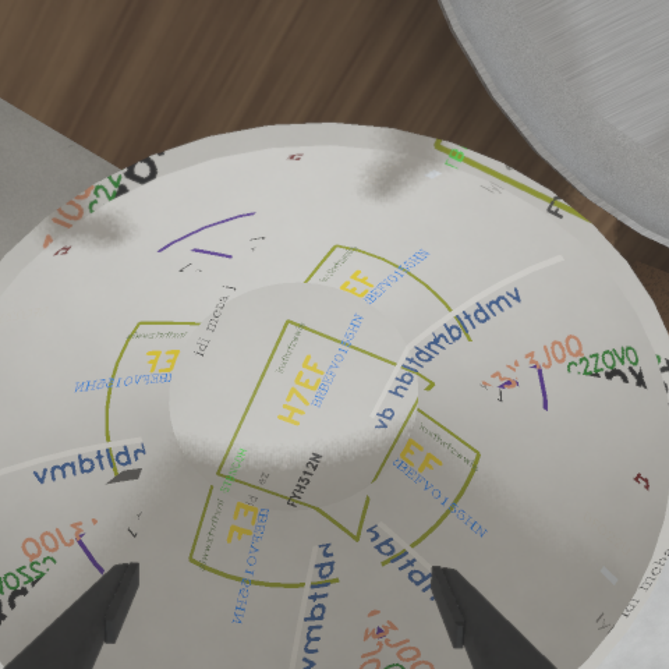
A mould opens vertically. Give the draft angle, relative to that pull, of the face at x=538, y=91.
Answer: 59°
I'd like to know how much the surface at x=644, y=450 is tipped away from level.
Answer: 71°
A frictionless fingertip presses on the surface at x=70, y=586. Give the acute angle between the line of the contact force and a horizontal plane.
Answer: 32°
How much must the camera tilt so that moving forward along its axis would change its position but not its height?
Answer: 70°
